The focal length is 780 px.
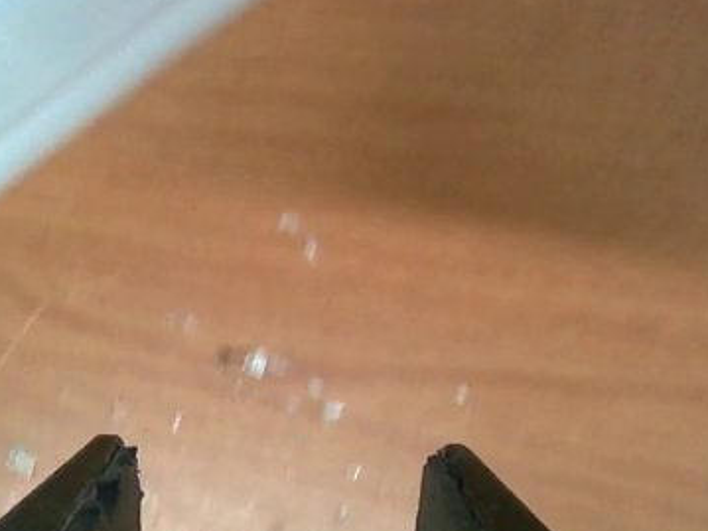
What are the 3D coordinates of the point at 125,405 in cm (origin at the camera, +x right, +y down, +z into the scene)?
(-4.6, 2.8, 15.3)

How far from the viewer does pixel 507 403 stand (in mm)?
146

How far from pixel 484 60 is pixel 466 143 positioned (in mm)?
15

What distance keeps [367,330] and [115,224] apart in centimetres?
5.3

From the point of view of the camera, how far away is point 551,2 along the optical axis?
0.13 m

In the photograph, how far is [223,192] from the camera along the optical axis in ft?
0.47

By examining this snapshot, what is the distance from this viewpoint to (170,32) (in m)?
0.14

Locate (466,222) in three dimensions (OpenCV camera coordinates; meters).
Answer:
(0.020, -0.008, 0.141)

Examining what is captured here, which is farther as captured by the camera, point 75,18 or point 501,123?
point 501,123

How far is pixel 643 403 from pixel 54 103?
11.4 cm

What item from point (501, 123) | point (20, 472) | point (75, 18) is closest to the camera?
point (75, 18)

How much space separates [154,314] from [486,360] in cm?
6.3

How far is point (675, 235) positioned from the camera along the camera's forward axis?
0.14 meters

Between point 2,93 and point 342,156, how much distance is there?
0.194 feet

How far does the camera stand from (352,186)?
142 mm

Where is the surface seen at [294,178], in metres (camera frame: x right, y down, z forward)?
(-0.011, -0.016, 0.142)

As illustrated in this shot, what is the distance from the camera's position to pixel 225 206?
14.4 cm

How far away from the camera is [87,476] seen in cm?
7.7

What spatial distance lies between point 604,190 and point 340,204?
0.05m

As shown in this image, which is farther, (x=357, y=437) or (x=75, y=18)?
(x=357, y=437)

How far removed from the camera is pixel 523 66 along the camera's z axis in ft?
0.44

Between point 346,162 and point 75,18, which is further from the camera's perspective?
point 346,162

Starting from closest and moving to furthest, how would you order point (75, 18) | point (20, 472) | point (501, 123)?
point (75, 18) < point (501, 123) < point (20, 472)
